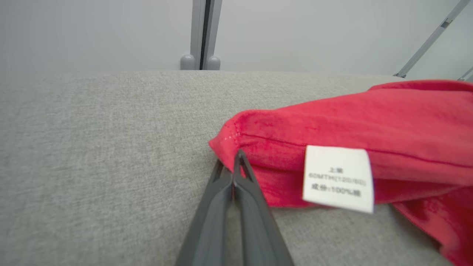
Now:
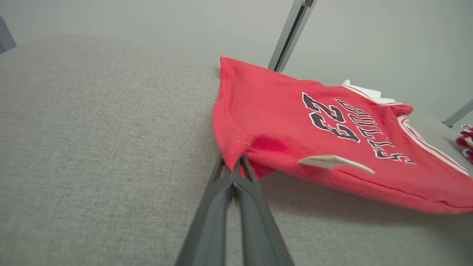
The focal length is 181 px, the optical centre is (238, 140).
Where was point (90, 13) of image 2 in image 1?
out of view
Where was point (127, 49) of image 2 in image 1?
out of view
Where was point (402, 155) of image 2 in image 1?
out of view
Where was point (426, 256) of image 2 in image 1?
out of view
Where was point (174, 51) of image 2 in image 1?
out of view
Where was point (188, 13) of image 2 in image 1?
out of view
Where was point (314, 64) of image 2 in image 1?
[253, 35]
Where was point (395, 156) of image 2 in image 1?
out of view
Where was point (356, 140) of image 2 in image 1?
out of view
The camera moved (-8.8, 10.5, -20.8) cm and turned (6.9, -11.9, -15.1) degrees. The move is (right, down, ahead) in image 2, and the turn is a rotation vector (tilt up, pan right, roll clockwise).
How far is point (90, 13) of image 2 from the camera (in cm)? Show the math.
In image 1: out of view, so can't triangulate
Depth ~ 56.6 cm
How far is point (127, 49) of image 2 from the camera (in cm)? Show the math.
In image 1: out of view, so can't triangulate
Depth ~ 31.6 cm
